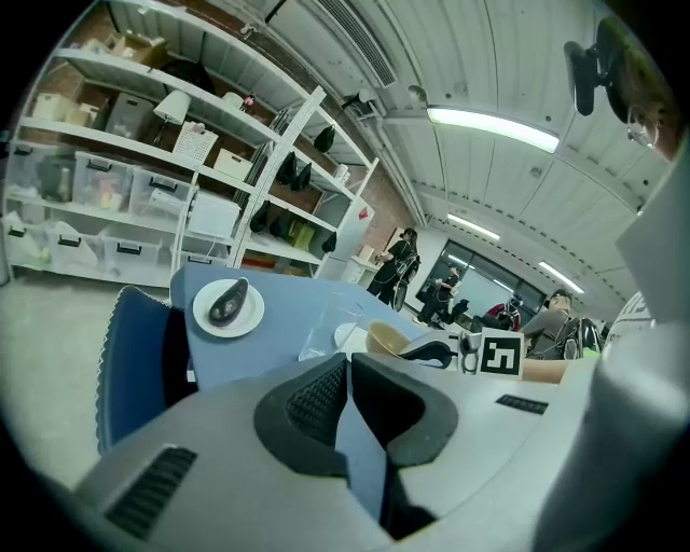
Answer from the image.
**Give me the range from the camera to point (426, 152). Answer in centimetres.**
around 213.1 centimetres

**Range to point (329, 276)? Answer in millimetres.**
around 2164 millimetres

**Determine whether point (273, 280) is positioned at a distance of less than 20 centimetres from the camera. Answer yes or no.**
no

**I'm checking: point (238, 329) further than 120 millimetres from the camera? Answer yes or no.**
yes

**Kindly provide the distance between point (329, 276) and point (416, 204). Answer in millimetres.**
around 2760 millimetres

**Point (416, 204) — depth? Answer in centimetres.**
around 340.1 centimetres

